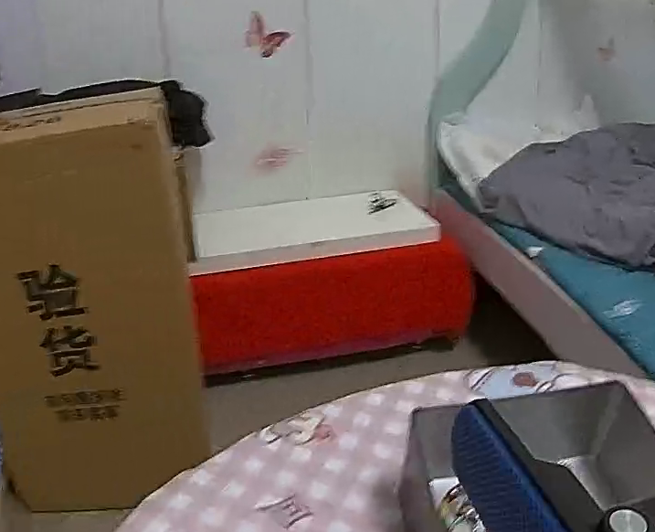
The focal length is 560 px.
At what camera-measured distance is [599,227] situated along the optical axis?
1.214 meters

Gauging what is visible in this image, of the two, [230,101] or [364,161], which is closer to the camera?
[230,101]

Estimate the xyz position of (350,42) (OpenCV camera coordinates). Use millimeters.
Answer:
(80, -625, 1509)

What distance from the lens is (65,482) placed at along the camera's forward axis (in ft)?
3.397

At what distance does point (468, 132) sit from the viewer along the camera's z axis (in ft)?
5.338

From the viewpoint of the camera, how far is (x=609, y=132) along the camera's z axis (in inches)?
59.30

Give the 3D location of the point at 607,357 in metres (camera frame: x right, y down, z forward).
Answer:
(0.557, 0.178, 1.003)

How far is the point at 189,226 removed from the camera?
1.287 metres

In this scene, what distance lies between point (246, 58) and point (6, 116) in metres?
0.716

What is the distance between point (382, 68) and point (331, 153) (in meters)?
0.294

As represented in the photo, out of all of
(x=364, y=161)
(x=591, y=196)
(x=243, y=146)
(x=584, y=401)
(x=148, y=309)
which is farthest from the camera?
(x=364, y=161)

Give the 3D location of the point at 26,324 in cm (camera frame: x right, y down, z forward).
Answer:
(-51.1, 10.4, 86.9)

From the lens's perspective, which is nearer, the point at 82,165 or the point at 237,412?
the point at 82,165

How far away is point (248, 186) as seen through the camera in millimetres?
1617

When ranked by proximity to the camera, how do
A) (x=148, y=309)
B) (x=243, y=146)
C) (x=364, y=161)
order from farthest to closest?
(x=364, y=161), (x=243, y=146), (x=148, y=309)

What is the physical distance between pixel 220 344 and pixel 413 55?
3.229ft

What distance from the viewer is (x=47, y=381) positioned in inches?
36.48

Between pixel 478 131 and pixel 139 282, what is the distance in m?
1.164

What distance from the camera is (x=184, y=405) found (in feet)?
3.432

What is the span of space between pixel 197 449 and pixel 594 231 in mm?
1002

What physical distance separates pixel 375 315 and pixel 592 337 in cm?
59.7

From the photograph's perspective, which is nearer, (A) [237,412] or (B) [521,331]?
(A) [237,412]

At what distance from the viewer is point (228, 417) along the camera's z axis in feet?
4.525
